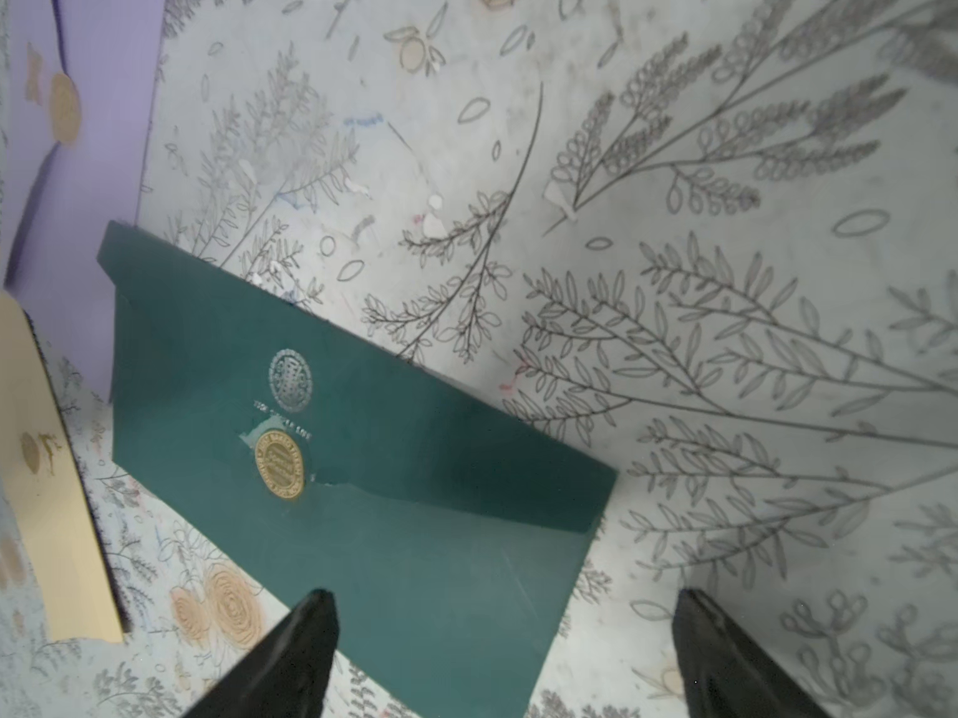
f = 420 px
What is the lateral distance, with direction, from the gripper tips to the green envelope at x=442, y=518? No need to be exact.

20 mm left

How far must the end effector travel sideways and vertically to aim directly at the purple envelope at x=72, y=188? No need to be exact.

196 mm left and 74 mm up

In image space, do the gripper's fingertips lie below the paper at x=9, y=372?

yes

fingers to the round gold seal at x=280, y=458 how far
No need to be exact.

~103 mm

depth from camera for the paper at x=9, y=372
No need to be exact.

~249 mm

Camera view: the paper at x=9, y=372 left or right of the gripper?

left

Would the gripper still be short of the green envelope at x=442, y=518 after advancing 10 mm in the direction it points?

yes

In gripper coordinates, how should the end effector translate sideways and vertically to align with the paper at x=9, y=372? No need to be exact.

297 mm left and 23 mm down

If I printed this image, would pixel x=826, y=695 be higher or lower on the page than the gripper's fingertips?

lower

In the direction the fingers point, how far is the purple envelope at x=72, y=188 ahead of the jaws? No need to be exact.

~139 mm

